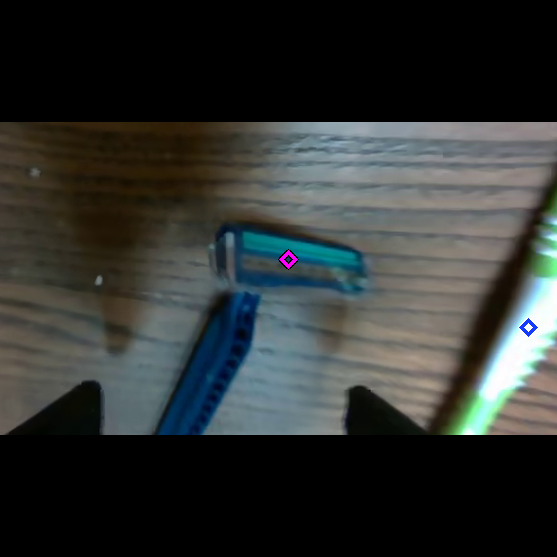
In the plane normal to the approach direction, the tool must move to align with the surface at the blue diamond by 7.9 centimetres to the right and 1.7 centimetres up.
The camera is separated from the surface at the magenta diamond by 9.1 centimetres.
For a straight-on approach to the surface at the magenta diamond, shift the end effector 1.6 centimetres to the right and 3.4 centimetres up.
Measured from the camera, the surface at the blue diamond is 9.5 centimetres away.
